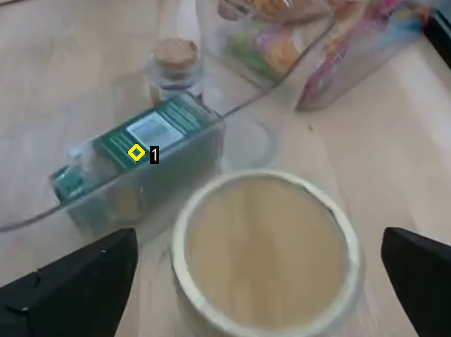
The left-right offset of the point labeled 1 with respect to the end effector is 63 mm left.
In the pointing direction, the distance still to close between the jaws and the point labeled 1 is 106 mm.
